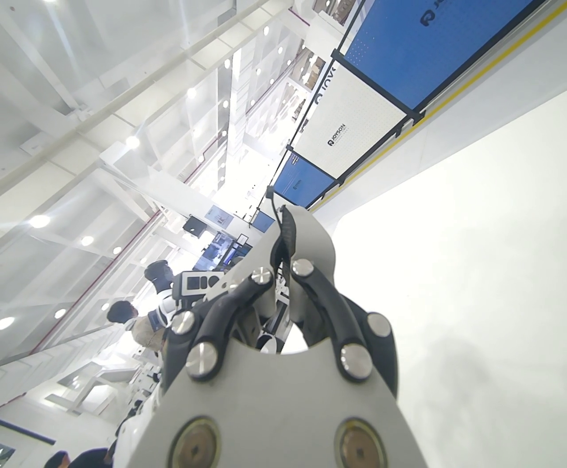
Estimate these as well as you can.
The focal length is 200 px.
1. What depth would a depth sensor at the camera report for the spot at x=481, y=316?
0.228m
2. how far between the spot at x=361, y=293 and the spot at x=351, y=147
2.347m
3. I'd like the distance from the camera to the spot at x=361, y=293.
0.440m
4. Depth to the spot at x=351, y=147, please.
2.464m
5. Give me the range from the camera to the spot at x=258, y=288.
0.079m
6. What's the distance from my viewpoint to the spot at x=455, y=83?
1.782m
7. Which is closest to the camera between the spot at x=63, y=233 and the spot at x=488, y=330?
the spot at x=488, y=330
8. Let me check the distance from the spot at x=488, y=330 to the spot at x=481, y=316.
0.016m
